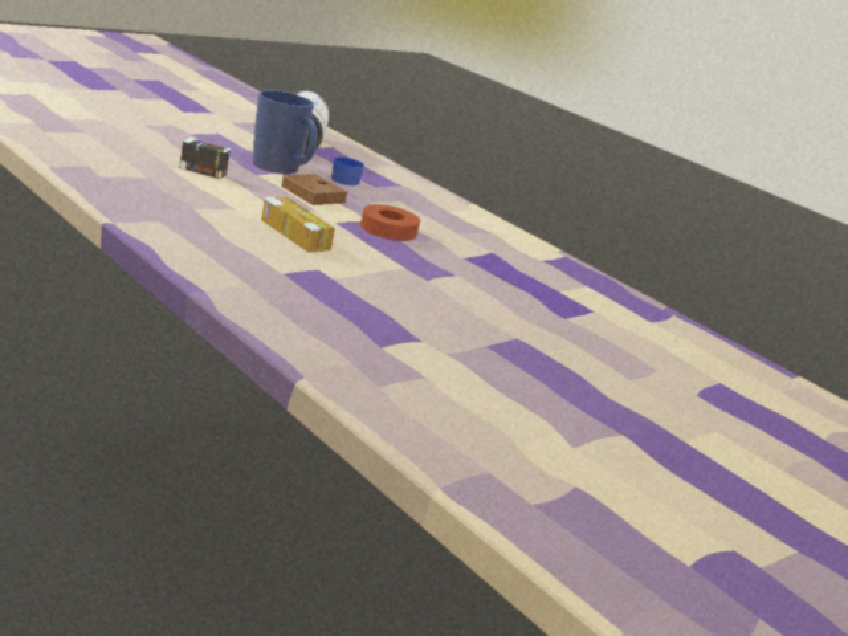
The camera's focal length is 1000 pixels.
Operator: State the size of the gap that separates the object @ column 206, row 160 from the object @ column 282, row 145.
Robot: around 0.064 m
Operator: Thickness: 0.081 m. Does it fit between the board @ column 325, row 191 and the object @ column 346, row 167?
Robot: no
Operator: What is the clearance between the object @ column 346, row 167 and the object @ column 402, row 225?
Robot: around 0.118 m
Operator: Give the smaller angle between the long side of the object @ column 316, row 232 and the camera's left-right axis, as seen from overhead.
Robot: around 49 deg
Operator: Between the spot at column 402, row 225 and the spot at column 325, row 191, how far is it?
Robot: around 0.125 m
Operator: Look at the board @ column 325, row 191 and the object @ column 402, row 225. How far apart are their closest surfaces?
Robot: around 0.052 m
